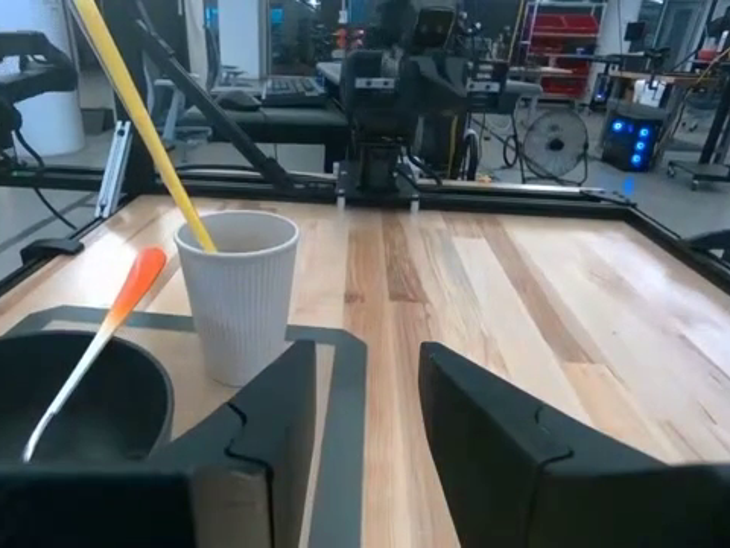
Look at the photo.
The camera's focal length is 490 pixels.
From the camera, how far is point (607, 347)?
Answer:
43.1 centimeters.
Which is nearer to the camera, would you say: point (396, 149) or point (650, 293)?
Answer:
Point (650, 293).
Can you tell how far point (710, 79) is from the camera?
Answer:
434.9 centimeters.
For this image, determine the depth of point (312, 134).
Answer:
110.3 centimeters.
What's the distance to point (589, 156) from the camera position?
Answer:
530.8 centimeters.
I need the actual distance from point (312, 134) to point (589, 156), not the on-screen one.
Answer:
494.0 centimeters.
